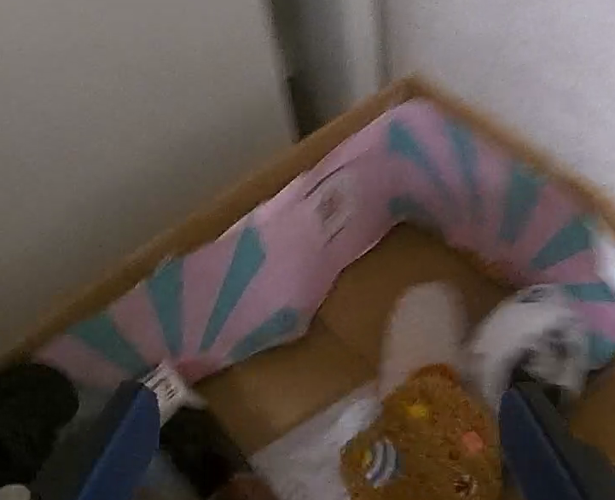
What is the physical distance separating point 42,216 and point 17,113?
5.2cm

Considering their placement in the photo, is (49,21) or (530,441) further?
(49,21)

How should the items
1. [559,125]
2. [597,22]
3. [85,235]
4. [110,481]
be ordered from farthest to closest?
[85,235] → [559,125] → [597,22] → [110,481]

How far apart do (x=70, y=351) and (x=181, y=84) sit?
12.4 centimetres

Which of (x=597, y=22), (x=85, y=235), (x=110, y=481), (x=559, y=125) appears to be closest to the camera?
(x=110, y=481)

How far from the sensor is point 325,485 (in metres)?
0.221

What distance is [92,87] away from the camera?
0.190 m

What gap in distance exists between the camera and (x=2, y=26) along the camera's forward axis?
0.147 metres

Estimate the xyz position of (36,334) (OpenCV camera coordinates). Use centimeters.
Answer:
(-10.3, 3.2, 17.8)

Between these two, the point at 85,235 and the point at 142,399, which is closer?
the point at 142,399

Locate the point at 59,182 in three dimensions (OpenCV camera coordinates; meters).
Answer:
(-0.107, -0.029, 0.206)

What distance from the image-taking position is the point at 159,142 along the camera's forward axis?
0.763 ft

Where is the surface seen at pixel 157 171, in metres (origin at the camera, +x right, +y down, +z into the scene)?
(-0.073, -0.037, 0.243)

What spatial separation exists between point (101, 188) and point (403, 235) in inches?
6.23

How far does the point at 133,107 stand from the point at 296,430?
0.541 feet

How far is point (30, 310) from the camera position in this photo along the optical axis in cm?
23.4

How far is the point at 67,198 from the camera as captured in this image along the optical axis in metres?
0.215

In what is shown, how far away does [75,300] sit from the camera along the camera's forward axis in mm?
184

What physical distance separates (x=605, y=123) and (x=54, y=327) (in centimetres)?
21.7

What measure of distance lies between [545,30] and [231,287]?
0.164 meters

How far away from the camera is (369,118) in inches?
8.58

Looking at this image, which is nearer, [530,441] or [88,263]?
[530,441]

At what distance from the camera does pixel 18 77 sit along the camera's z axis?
0.164 m
